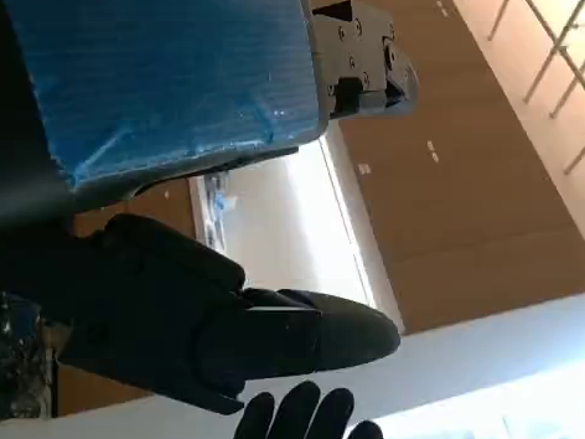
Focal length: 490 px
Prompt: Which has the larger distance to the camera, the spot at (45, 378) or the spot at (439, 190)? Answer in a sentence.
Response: In this photo, of the spot at (45, 378) and the spot at (439, 190), the more distant one is the spot at (439, 190).

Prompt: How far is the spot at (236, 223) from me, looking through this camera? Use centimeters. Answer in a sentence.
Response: The spot at (236, 223) lies at roughly 211 cm from the camera.

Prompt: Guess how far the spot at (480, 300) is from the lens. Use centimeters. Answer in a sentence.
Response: The z-distance from the camera to the spot at (480, 300) is 168 cm.

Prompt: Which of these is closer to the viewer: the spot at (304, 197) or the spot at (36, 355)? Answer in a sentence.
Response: Comparing how far the spot at (304, 197) and the spot at (36, 355) are from the camera, the nearer is the spot at (36, 355).

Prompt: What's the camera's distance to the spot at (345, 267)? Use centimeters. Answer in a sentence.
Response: In camera coordinates, the spot at (345, 267) has a depth of 197 cm.

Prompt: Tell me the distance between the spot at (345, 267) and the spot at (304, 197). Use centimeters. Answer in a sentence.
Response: The real-world distance between the spot at (345, 267) and the spot at (304, 197) is approximately 39 cm.

